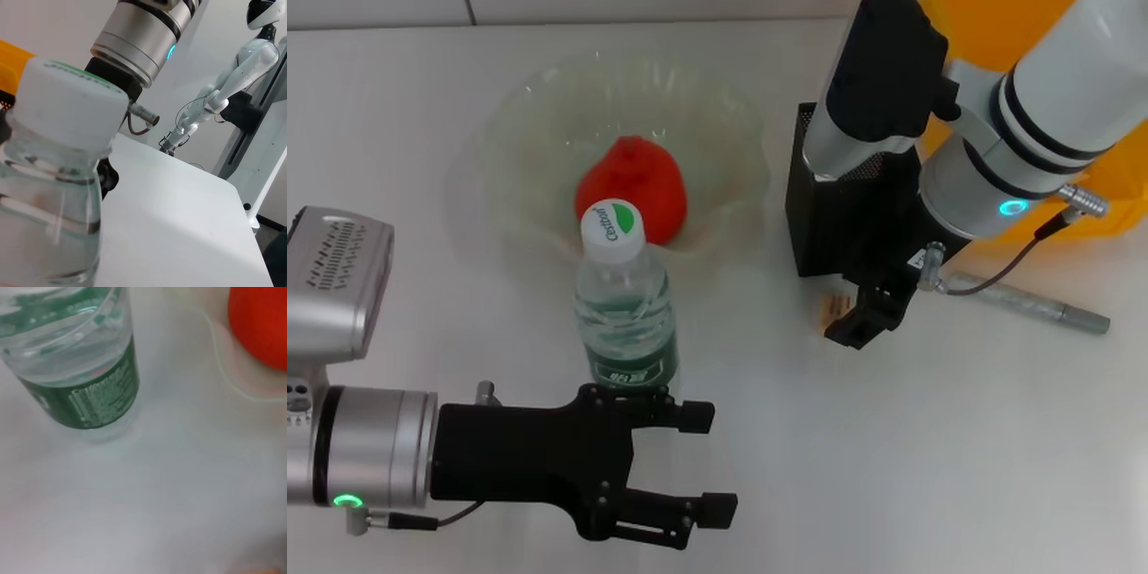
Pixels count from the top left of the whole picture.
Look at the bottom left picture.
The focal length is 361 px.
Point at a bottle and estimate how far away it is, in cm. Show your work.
Location: (83, 376)
Edges: (0, 358), (134, 358)
Apparent span = 134 - 0 = 134 px
True span: about 6.1 cm
Depth = focal length * true span / apparent span = 361 * 6.1 / 134 = 16.4 cm
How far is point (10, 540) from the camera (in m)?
0.213
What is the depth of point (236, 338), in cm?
26.1
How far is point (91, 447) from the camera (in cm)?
23.2
